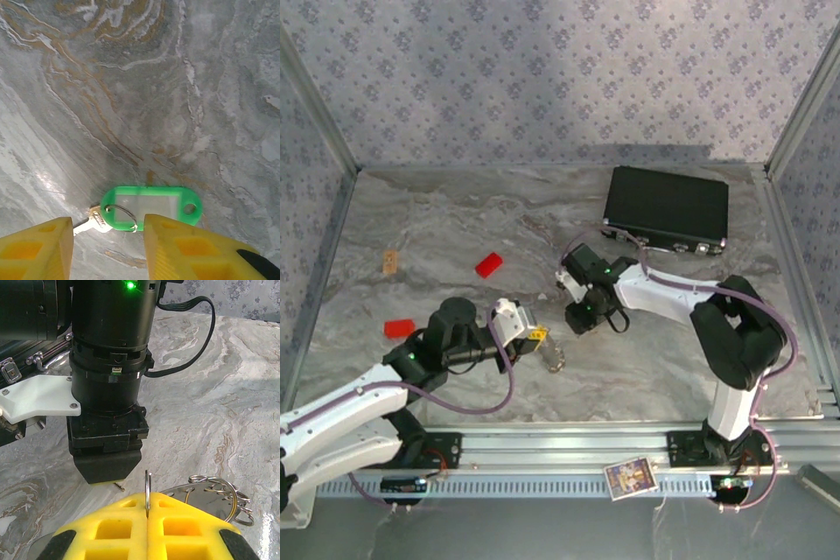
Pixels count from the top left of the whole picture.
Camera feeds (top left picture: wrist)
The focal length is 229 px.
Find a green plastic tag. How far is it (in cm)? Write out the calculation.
Position in the image: (152, 205)
Opposite edges: (101, 208), (202, 208)
Size in the image = 202 - 101 = 101 px
Real size ≈ 4.9 cm
Distance = focal length * real size / size in the image = 229 * 4.9 / 101 = 11.1 cm
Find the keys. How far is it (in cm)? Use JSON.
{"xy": [97, 223], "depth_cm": 11.7}
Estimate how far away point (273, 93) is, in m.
0.098
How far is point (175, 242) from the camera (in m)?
0.070
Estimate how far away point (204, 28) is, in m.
0.096
